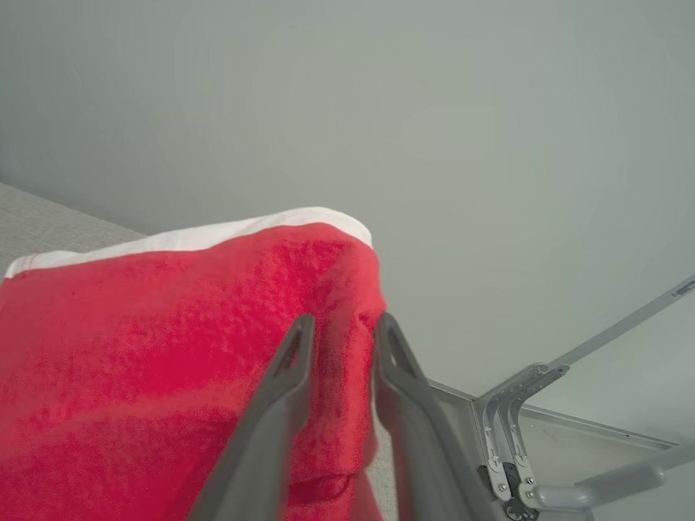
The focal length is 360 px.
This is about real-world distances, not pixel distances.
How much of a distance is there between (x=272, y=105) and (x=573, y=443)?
3.237 feet

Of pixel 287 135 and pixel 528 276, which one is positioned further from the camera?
pixel 528 276

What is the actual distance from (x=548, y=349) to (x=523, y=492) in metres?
0.285

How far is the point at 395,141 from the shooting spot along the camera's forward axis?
0.447 metres

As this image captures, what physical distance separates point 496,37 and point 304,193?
0.893 ft

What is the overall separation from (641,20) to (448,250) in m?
0.317

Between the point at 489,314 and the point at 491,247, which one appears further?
the point at 489,314

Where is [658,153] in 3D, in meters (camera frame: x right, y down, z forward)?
(0.373, -0.129, 0.439)

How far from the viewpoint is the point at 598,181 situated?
46.7 centimetres

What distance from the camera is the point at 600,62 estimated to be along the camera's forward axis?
0.384 meters

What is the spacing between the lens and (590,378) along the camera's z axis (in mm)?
725

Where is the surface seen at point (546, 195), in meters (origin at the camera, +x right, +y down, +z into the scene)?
(0.260, -0.085, 0.482)

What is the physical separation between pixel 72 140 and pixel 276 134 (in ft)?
0.844

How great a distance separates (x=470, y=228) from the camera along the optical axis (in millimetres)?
520

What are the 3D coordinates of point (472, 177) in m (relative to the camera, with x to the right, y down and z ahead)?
(0.159, -0.105, 0.473)

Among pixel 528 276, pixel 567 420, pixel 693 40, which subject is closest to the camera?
pixel 693 40

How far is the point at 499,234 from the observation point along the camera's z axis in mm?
524

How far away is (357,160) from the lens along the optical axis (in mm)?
461

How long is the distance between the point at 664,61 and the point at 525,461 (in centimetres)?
72.5

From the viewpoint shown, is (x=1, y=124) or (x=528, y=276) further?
(x=528, y=276)

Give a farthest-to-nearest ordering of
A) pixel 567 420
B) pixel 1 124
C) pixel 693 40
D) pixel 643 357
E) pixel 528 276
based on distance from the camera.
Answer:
pixel 567 420 > pixel 643 357 > pixel 528 276 > pixel 1 124 > pixel 693 40

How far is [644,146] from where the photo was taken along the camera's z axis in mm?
436

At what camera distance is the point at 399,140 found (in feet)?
1.463
